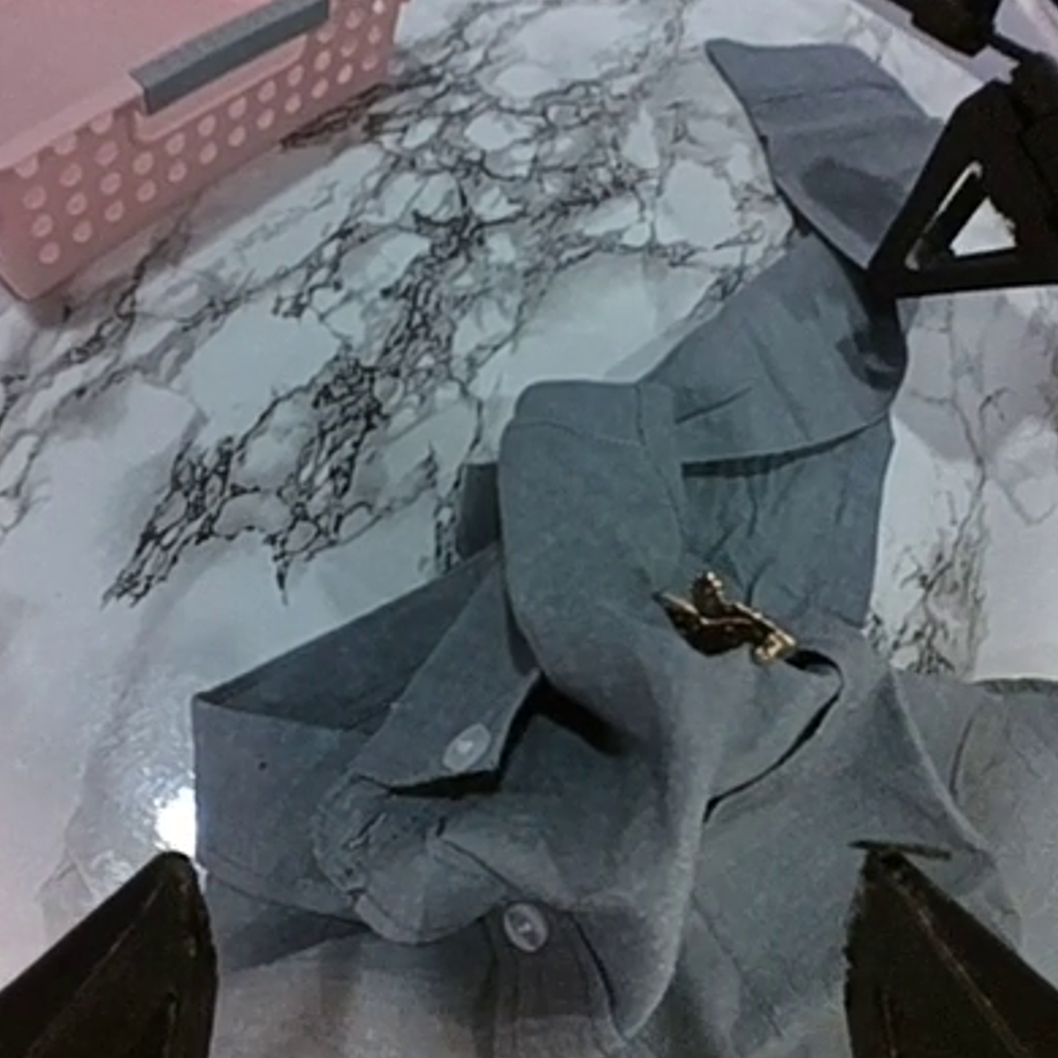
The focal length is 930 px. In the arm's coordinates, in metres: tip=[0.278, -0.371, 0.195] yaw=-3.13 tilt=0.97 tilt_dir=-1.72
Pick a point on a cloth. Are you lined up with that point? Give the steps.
Cloth: at (530, 850)
Spot straight below the gripper: (424, 914)
Offset right in the picture ≈ 0.019 m
Offset up in the picture ≈ 0.013 m
Picture right, in the arm's axes = (cos(yaw), sin(yaw)) = (cos(-3.13), sin(-3.13)) = (-1.000, -0.012)
Picture up, in the arm's axes = (-sin(yaw), cos(yaw)) = (0.012, -1.000)
Move = offset right * picture right + offset up * picture up = 0.019 * (-1.000, -0.012) + 0.013 * (0.012, -1.000) = (-0.019, -0.013) m
New position = tip + move = (0.278, -0.371) + (-0.019, -0.013) = (0.259, -0.384) m
Distance to move = sqrt((-0.019)^2 + (-0.013)^2) = 0.023 m
Lined up (within 0.02 m)? 0.023 >= 0.02, so no
